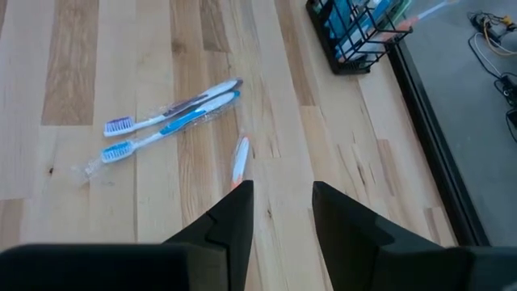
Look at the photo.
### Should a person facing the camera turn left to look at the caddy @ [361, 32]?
Yes

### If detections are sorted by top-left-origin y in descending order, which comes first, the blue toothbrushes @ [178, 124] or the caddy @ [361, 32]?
The blue toothbrushes

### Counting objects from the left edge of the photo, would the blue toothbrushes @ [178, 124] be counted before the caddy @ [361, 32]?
Yes

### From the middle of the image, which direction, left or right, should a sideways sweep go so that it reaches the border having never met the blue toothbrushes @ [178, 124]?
Right

